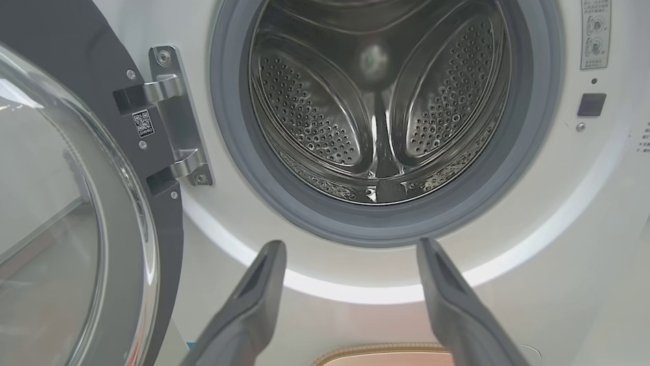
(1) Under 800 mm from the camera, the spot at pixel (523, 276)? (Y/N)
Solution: Y
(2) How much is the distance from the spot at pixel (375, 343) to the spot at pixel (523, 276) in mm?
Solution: 217
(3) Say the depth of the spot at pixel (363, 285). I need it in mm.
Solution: 420
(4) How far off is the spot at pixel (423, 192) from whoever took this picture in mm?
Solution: 373
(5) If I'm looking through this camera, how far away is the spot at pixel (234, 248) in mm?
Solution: 408
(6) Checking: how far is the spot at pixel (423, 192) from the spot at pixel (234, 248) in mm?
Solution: 233
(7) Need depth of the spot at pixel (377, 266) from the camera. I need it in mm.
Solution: 409
